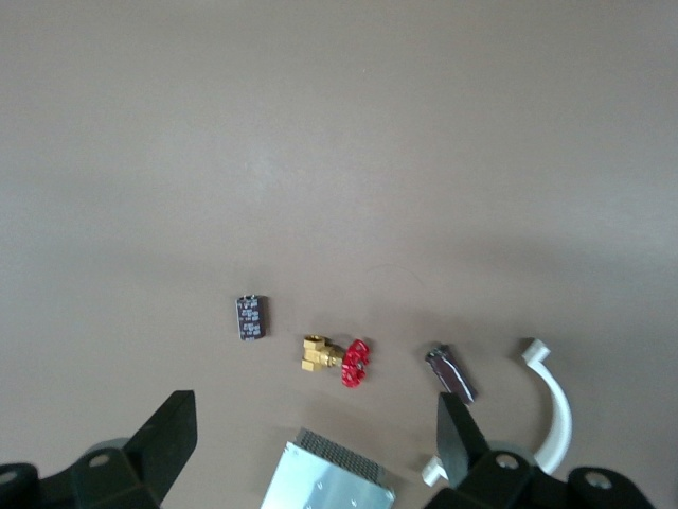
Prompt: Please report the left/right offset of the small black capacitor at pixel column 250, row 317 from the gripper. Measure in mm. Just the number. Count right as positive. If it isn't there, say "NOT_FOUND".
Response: -93

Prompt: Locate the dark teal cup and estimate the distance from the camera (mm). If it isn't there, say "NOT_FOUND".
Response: NOT_FOUND

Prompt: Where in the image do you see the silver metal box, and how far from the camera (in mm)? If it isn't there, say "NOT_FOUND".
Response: column 328, row 483, 452 millimeters

